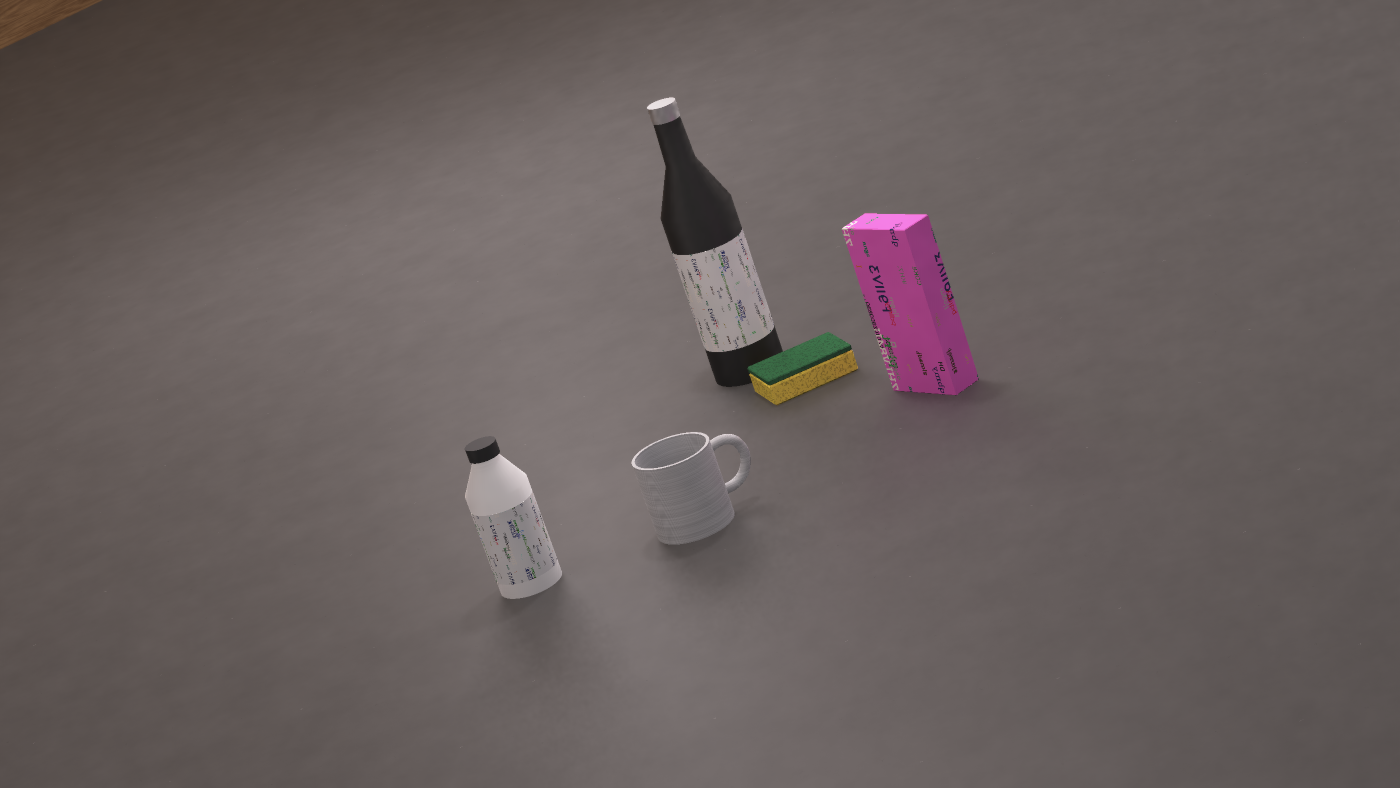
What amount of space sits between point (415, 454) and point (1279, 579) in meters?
1.190

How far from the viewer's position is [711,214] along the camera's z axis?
337.6cm

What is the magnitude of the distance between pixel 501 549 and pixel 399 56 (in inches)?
92.14

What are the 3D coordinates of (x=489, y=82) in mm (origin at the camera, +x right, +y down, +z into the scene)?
(-312, -462, 4963)

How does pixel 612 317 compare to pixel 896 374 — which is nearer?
pixel 896 374

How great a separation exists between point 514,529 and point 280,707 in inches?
10.53

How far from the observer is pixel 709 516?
3093 millimetres

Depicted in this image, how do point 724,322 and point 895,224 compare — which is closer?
point 895,224

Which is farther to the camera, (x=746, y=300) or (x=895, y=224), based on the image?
(x=746, y=300)

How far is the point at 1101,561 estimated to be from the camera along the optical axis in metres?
2.782

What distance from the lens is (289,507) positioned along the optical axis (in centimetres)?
353.0

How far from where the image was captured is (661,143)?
132.89 inches

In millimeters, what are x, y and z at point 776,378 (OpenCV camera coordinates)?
(76, -15, 3344)

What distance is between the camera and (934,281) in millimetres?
3196

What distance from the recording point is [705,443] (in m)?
3.095

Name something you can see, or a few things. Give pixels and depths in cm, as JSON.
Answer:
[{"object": "bottle", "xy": [712, 257], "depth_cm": 338.8}, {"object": "box", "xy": [910, 303], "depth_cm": 320.9}]

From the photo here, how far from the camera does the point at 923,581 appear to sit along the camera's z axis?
9.372 ft

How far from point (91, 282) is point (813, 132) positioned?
1.090 m
